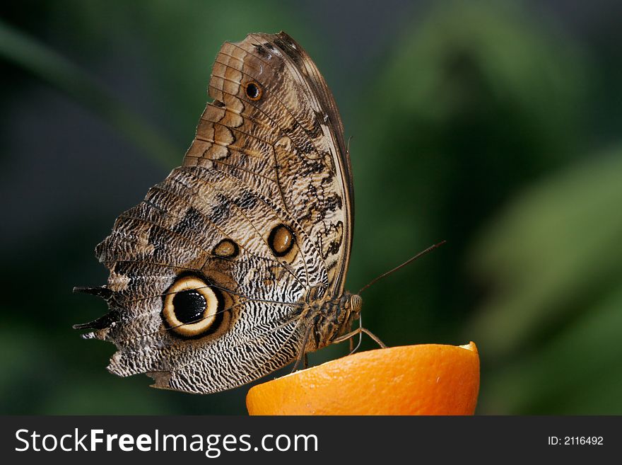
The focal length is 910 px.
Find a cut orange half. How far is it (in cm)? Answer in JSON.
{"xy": [377, 383], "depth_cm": 26.2}
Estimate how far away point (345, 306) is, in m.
0.335
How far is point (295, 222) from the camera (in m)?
0.354
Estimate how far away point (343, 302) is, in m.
0.336
